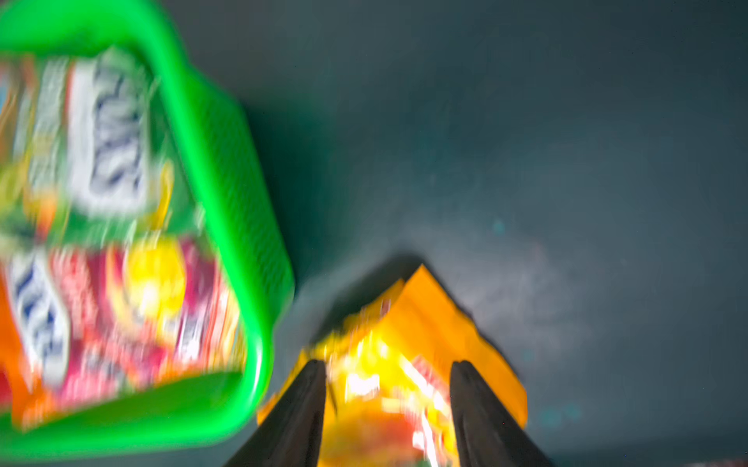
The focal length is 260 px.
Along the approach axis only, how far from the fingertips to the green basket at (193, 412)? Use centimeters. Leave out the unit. 4.6
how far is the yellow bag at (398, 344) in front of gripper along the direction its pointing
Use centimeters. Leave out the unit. 6.1
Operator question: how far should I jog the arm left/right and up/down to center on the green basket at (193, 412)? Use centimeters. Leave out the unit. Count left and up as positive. (+13.2, -10.1)
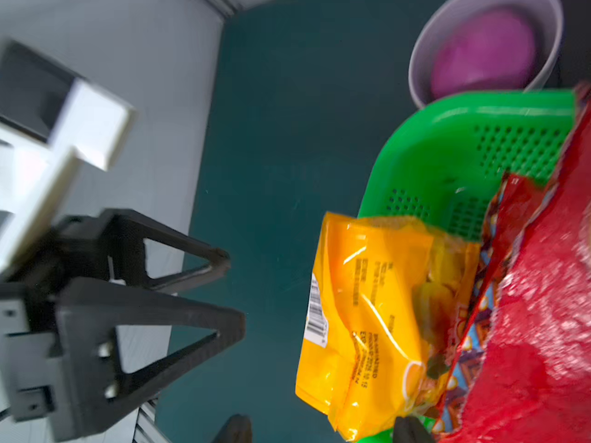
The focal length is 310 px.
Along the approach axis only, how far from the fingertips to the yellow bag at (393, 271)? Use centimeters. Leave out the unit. 10.2
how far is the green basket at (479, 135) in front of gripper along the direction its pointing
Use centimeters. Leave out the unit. 19.1
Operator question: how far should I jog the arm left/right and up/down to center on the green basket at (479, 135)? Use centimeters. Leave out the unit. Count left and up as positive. (-12.5, +6.1)
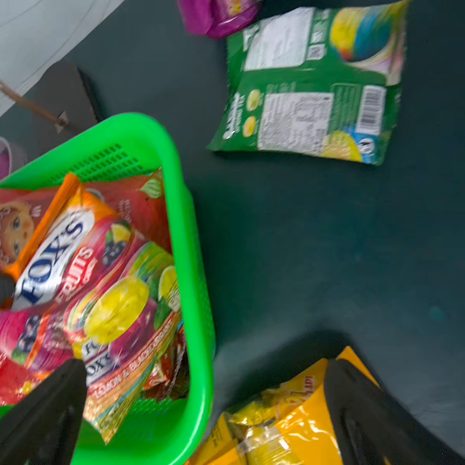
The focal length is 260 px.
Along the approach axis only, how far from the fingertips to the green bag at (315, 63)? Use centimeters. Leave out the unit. 21.1
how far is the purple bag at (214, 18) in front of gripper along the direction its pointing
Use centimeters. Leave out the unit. 29.0
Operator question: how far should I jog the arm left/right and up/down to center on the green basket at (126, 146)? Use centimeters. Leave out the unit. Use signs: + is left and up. (+7.3, +4.0)
